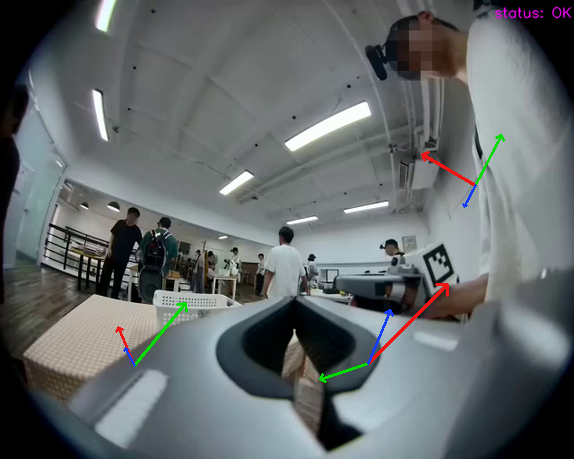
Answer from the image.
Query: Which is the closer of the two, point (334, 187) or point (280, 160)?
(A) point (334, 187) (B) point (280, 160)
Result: B
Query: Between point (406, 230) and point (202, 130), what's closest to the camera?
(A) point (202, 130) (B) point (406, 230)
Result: A
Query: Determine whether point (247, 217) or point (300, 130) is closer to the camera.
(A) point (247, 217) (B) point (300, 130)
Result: B
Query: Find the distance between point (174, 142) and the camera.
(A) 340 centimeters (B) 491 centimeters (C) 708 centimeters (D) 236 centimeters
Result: D
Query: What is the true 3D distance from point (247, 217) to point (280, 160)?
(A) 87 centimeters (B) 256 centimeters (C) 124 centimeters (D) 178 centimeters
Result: B
